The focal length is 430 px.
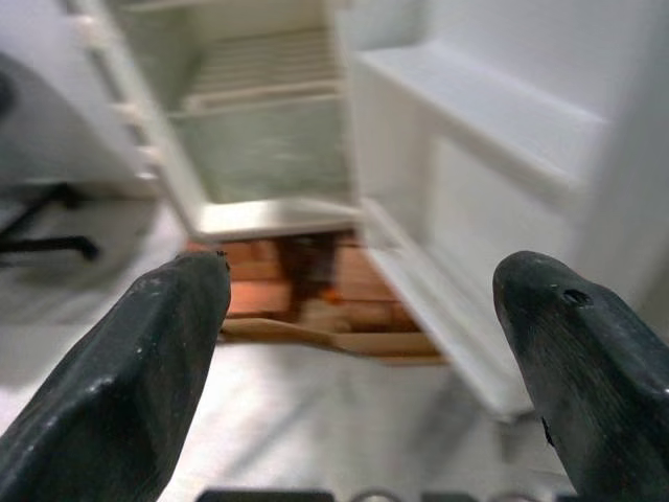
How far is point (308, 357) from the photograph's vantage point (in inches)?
35.34

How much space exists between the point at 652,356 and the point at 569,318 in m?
0.014

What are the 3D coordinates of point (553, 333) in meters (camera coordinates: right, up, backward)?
(0.039, -0.015, -0.077)

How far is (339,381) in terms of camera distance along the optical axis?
859 mm

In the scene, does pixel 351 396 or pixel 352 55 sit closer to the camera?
pixel 352 55

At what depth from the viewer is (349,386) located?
2.788 ft

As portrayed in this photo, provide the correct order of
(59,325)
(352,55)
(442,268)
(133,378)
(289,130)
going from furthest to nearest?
(59,325), (289,130), (442,268), (352,55), (133,378)

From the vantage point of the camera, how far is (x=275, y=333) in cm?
91.2

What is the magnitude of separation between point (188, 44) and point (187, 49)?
1.3cm

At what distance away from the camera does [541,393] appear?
0.270 ft

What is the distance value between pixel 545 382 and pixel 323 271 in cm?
95.0

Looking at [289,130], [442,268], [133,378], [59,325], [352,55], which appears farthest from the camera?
[59,325]

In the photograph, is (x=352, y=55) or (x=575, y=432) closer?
(x=575, y=432)

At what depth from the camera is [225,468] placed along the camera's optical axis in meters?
0.763

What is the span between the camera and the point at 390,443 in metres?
0.779

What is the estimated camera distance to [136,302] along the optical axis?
70 mm

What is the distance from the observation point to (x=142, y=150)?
717 mm

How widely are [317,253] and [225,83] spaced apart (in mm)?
454

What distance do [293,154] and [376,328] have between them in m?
0.387

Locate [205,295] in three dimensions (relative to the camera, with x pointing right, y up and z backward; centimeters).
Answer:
(-2.7, -0.9, -8.6)

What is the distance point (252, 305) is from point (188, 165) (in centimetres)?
31.8

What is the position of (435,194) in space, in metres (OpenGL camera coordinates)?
(0.129, 0.076, -0.574)

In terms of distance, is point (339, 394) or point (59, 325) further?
point (59, 325)
